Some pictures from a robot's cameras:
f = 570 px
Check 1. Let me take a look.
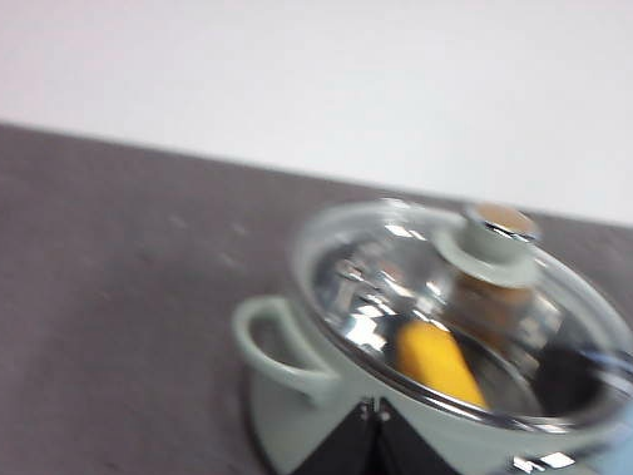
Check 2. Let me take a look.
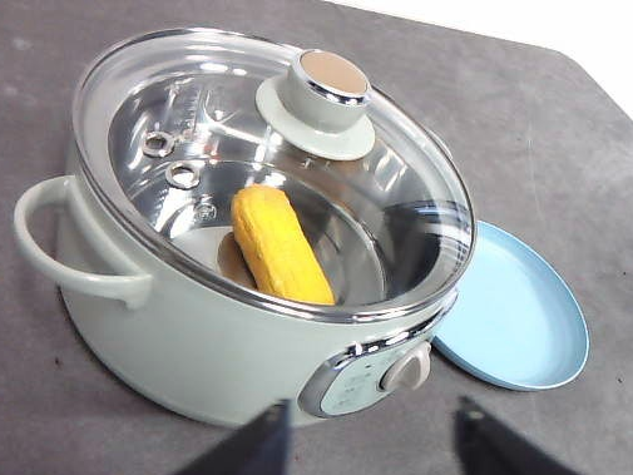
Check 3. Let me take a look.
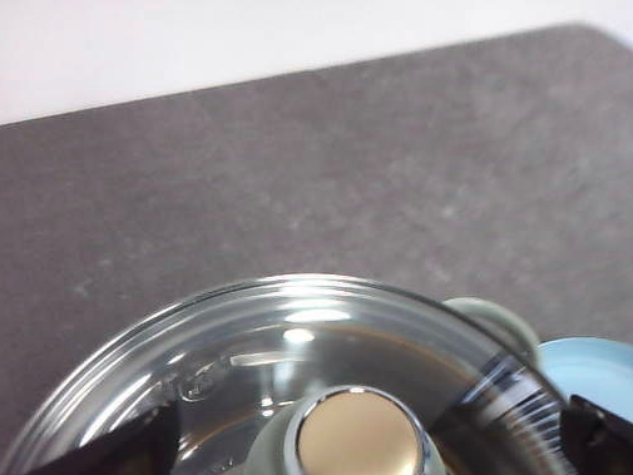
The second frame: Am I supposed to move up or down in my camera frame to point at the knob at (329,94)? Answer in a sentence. Nudge it up.
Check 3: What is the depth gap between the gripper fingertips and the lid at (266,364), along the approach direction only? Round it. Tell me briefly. 14 centimeters in the pointing direction.
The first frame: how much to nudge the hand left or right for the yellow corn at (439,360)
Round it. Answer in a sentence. It's 5 centimeters right.
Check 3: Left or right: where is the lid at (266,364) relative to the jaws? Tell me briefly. Left, I think.
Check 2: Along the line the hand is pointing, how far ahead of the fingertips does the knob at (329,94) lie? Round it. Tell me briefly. 19 centimeters along the approach axis.
